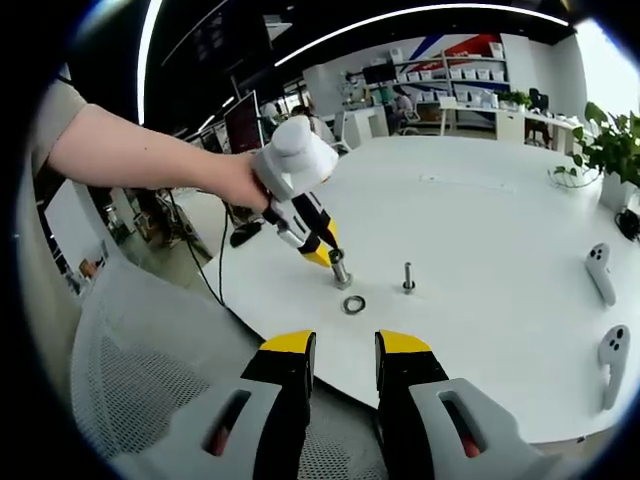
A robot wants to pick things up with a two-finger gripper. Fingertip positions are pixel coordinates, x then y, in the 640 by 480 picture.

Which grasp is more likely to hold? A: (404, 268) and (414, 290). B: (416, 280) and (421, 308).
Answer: A

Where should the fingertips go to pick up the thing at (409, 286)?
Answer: [[396, 280], [420, 277]]

